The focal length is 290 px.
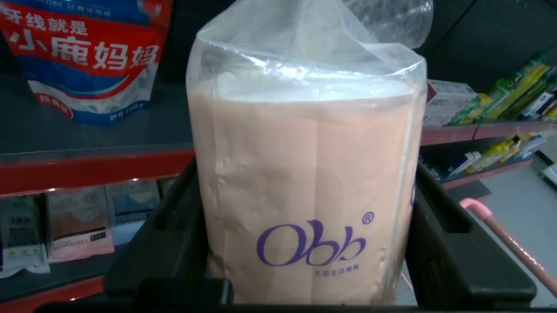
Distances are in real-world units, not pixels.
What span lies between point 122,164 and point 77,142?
0.055 meters

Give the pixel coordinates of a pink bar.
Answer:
(513, 248)

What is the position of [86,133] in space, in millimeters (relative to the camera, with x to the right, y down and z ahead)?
(-232, -28, 344)

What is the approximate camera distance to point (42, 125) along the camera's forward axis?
0.330 meters

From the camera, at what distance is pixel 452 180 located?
52.86 inches

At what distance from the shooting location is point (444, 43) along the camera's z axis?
0.988 m

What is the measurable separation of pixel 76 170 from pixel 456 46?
46.80 inches

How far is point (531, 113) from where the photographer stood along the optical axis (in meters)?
1.064

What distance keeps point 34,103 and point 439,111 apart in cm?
73.7

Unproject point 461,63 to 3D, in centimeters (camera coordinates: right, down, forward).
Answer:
(70.6, -35.9, 108.3)

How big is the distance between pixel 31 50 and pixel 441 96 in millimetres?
667

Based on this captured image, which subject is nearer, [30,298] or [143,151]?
[143,151]

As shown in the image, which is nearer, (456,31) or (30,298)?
(30,298)

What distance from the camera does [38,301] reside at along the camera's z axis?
56.5cm

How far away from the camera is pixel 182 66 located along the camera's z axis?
18.63 inches

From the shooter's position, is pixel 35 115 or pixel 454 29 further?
pixel 454 29

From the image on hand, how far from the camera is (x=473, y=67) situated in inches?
44.30

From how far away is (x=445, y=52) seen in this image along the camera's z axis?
3.334 feet
